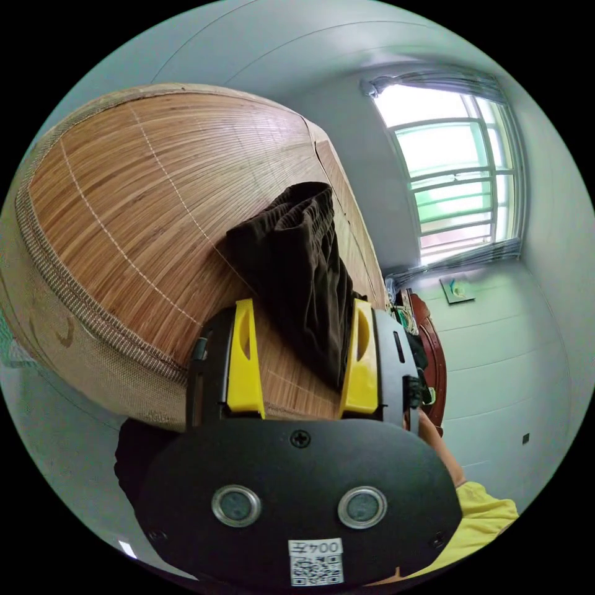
Operator: What distance separates the point at (x=149, y=290) from the camera?
Robot: Roughly 9.7 centimeters from the viewpoint.
Operator: Distance of the point at (x=435, y=215) from the lens?
Robot: 190.8 centimeters, roughly.
Operator: Which one is farther, camera-wise: the point at (x=279, y=168) or the point at (x=364, y=245)?
Robot: The point at (x=364, y=245) is the more distant one.
Operator: is the point at (x=425, y=267) nearer to camera compared to the point at (x=175, y=279)
Robot: no
Operator: Looking at this photo, what's the depth of the point at (x=310, y=326)?
Robot: Maybe 23.1 centimeters.
Operator: How far is the point at (x=435, y=215) away from the point at (x=310, y=326)?
Robot: Roughly 291.7 centimeters in a straight line.
